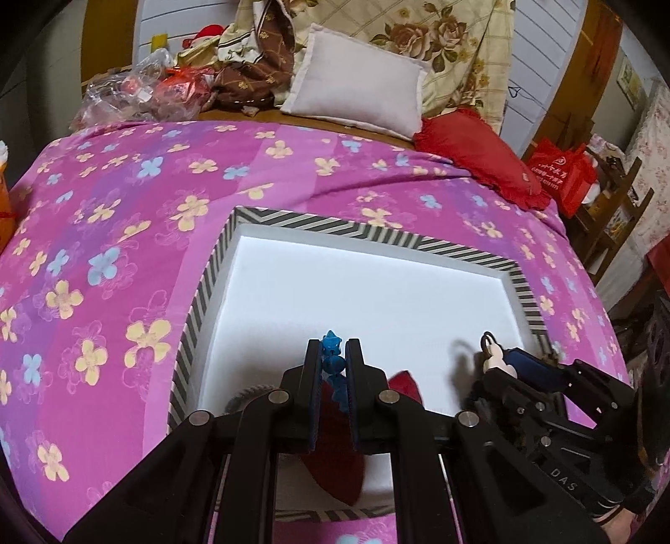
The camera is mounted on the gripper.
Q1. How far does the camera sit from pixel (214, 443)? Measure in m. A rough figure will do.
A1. 0.06 meters.

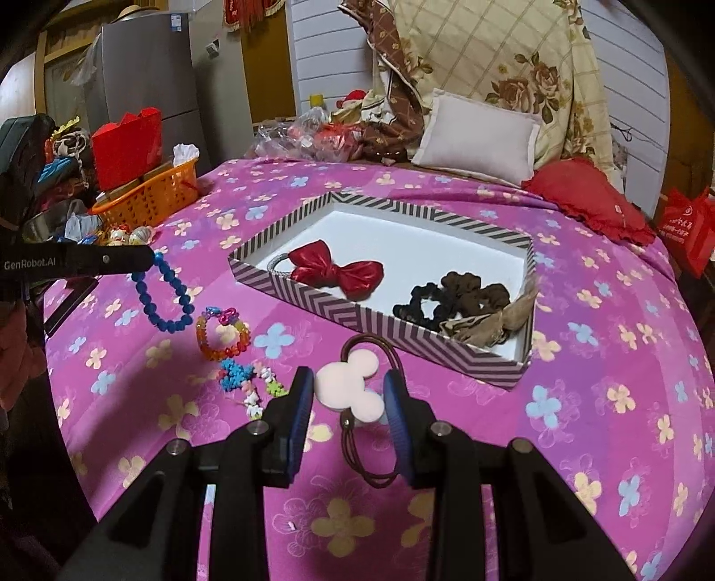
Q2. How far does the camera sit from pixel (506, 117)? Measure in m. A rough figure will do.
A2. 0.66 meters.

